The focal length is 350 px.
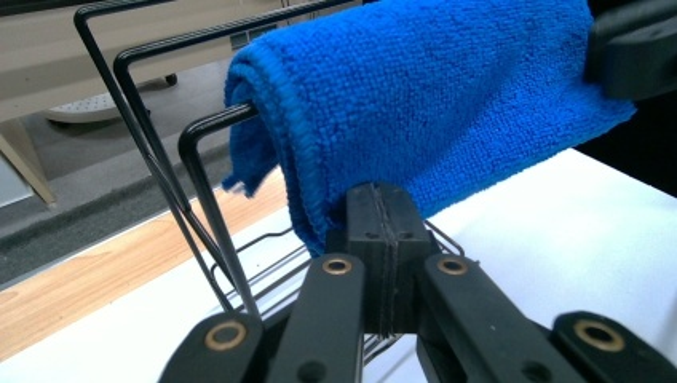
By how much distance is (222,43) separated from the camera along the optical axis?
132.3 cm

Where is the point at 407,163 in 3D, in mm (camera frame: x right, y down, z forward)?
(25, -10, 128)

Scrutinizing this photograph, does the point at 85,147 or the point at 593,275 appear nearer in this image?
the point at 593,275

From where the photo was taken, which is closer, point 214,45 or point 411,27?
point 411,27

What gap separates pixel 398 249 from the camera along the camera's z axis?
7.8 centimetres

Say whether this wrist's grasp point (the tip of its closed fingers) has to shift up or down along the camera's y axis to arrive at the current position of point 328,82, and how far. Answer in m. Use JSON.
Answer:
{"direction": "up", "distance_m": 0.041}

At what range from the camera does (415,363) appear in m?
0.295

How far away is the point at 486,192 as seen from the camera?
1.471 ft

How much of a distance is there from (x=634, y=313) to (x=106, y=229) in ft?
4.475

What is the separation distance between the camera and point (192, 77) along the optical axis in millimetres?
1893

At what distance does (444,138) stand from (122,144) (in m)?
1.671

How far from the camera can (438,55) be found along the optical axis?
119mm

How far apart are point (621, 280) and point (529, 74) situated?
0.343 metres

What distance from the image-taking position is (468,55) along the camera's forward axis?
12.3 centimetres

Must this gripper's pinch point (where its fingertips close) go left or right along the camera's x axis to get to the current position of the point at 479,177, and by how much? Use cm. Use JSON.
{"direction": "right", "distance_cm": 4.5}

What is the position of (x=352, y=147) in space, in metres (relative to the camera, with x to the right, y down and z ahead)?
(0.004, -0.015, 0.114)

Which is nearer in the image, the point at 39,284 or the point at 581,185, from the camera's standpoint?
the point at 39,284

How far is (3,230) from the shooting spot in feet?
3.732

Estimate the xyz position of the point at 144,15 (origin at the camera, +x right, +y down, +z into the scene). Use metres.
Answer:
(-0.630, -0.572, 1.112)

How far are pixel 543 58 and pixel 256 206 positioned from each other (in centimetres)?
36.2

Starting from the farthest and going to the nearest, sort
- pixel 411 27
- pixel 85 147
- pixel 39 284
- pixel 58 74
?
pixel 85 147, pixel 58 74, pixel 39 284, pixel 411 27

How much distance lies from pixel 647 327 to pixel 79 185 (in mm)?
1605

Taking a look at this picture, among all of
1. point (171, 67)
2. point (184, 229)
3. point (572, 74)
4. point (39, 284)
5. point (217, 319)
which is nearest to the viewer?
point (217, 319)

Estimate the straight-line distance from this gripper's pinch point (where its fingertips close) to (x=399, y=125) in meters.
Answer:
0.033

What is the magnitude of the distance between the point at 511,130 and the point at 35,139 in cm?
193.5

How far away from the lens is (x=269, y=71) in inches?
4.02

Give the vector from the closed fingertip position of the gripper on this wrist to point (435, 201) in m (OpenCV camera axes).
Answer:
(0.027, -0.004, 0.020)
